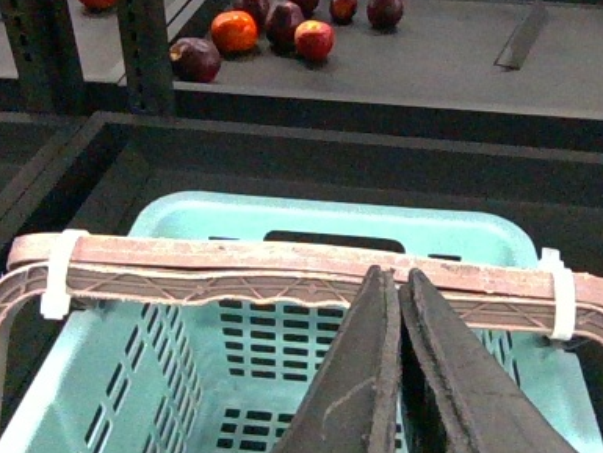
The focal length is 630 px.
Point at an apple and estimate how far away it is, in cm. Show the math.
Pixel: (315, 36)
Edge pixels: (314, 21), (314, 61)
Apparent span = 61 - 21 = 40 px
Actual span ≈ 7.5 cm
Distance from the camera = focal length × actual span / apparent span = 630 × 7.5 / 40 = 118.1 cm
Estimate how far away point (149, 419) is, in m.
0.420
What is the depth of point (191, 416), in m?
0.499
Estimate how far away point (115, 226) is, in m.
0.722
